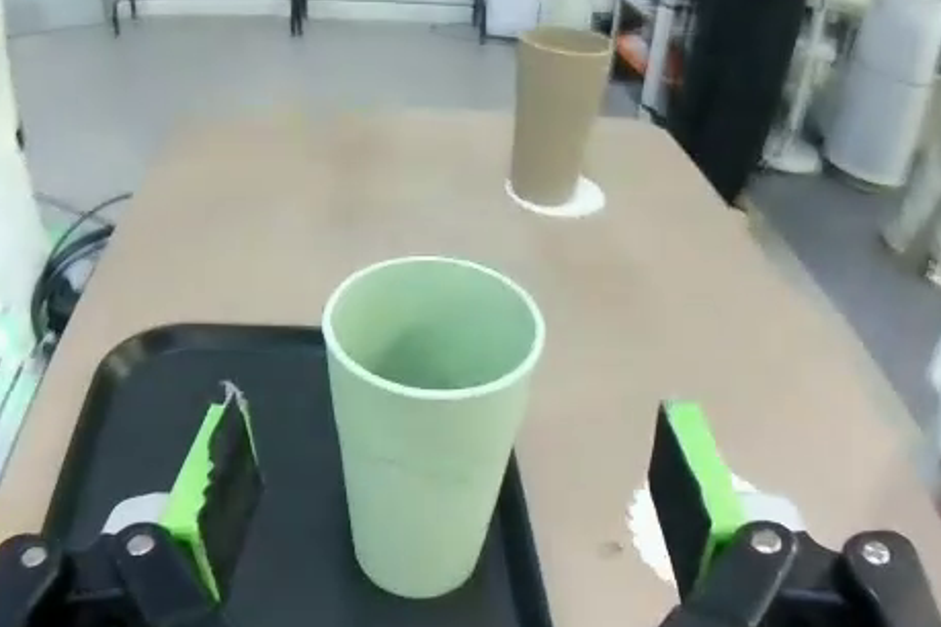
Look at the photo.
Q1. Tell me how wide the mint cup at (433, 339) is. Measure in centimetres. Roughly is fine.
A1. Roughly 7 cm

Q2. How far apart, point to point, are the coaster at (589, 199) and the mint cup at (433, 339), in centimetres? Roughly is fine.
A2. Roughly 41 cm

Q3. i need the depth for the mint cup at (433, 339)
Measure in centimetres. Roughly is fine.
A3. Roughly 34 cm

